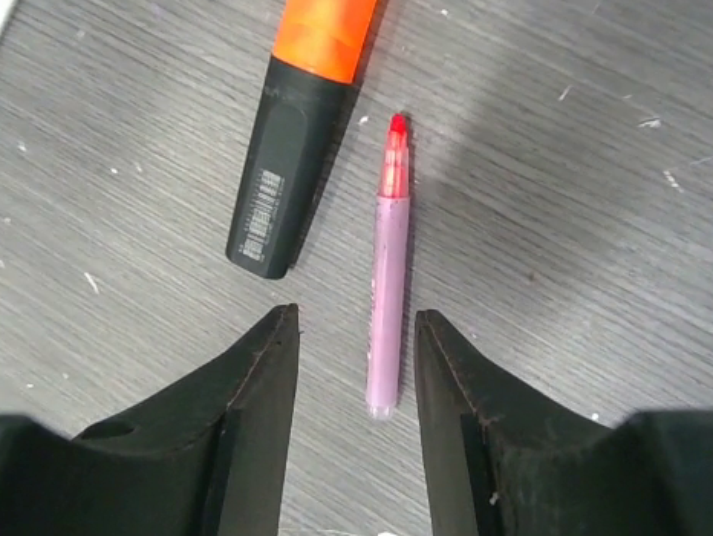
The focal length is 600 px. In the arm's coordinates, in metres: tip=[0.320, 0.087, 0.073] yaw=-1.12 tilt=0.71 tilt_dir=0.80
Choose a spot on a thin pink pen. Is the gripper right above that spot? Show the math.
Thin pink pen: at (390, 281)
Spot straight below the gripper: (401, 271)
Gap right in the image ~ -0.004 m
Gap up in the image ~ -0.004 m
Image right, in the arm's axes = (cos(yaw), sin(yaw)) = (cos(-1.12), sin(-1.12)) = (0.436, -0.900)
Image up, in the arm's axes = (-sin(yaw), cos(yaw)) = (0.900, 0.436)
Move = gap right * image right + gap up * image up = -0.004 * (0.436, -0.900) + (-0.004) * (0.900, 0.436) = (-0.005, 0.002) m
Goal = tip + move = (0.320, 0.087) + (-0.005, 0.002) = (0.315, 0.089) m
Distance to move = sqrt((-0.005)**2 + 0.002**2) = 0.005 m
Lined up (within 0.02 m)? 0.005 < 0.02, so yes
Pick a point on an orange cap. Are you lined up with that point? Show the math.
Orange cap: at (331, 13)
Spot straight below the gripper: (401, 271)
Gap right in the image ~ -0.019 m
Gap up in the image ~ 0.079 m
Image right, in the arm's axes = (cos(yaw), sin(yaw)) = (cos(-1.12), sin(-1.12)) = (0.436, -0.900)
Image up, in the arm's axes = (-sin(yaw), cos(yaw)) = (0.900, 0.436)
Move = gap right * image right + gap up * image up = -0.019 * (0.436, -0.900) + 0.079 * (0.900, 0.436) = (0.063, 0.052) m
Goal = tip + move = (0.320, 0.087) + (0.063, 0.052) = (0.383, 0.139) m
Distance to move = sqrt(0.063**2 + 0.052**2) = 0.082 m
Lined up (within 0.02 m)? 0.082 >= 0.02, so no
